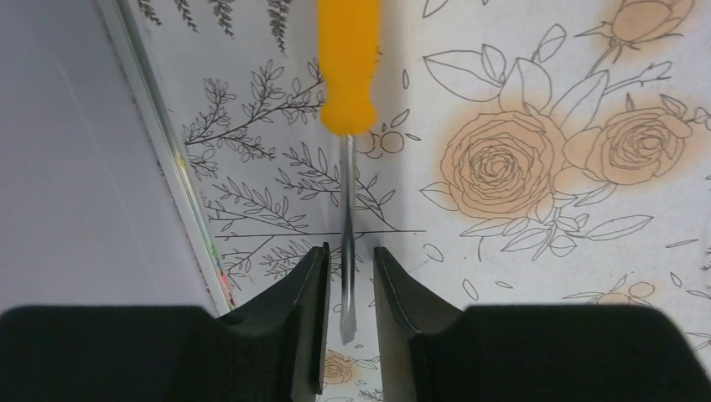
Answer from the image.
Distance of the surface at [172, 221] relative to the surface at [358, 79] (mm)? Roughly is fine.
Just about 112 millimeters.
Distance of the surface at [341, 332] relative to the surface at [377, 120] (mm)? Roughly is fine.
Just about 109 millimeters.
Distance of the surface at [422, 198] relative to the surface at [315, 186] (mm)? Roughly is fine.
Just about 41 millimeters.
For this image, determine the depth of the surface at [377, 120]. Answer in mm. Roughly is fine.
About 123 millimeters from the camera.
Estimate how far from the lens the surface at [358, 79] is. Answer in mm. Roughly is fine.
Close to 107 millimeters.
